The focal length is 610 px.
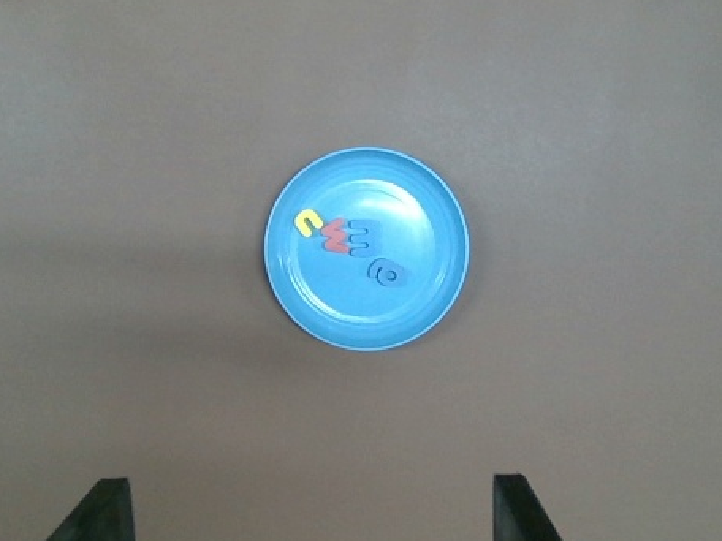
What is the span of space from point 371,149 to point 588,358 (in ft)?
0.991

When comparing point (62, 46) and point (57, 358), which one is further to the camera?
point (57, 358)

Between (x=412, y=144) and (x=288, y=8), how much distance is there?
177 mm

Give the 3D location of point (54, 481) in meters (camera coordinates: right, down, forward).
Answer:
(-0.329, 0.227, 0.653)

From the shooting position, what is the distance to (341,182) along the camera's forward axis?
60.1cm

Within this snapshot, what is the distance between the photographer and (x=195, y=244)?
617 mm

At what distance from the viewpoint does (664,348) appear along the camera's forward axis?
617 millimetres

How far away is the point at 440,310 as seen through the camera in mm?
598

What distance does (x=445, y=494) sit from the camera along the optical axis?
0.643 metres

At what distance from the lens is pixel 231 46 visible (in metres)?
0.590

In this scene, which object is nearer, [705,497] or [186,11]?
[186,11]

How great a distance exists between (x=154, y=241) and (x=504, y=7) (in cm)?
41.2

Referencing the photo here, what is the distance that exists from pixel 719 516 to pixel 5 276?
0.782 meters

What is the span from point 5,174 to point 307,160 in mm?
308

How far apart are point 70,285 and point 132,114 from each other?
0.186 meters

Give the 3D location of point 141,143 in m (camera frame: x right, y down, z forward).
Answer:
(-0.218, -0.127, 0.605)

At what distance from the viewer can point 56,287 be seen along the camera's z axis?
626mm

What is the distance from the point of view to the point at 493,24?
22.87 inches

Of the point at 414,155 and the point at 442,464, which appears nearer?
the point at 414,155

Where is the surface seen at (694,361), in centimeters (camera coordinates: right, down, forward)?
(33.6, 9.2, 61.8)

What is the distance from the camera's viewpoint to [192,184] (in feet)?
1.997
